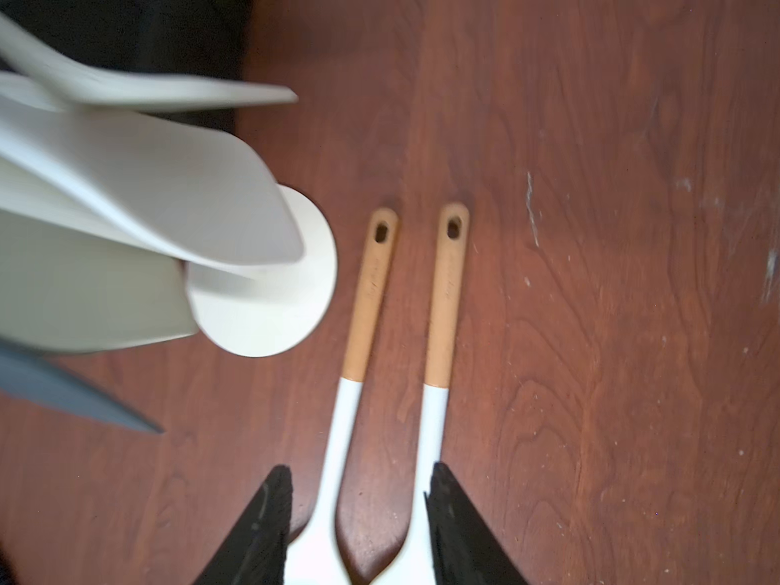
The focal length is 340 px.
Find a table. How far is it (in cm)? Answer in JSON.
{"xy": [626, 311], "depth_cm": 22.9}
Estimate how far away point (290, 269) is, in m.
0.281
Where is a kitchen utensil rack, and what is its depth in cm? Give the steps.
Pixel: (282, 311)
Opposite edges: (205, 334), (331, 230)
Span in pixels = sqrt((331 - 205)^2 + (334 - 230)^2) = 163 px
Actual span: about 13.7 cm
Distance from the camera = focal length * actual span / span in pixels = 340 * 13.7 / 163 = 28.6 cm
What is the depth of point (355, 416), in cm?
25.5
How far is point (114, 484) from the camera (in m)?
0.302
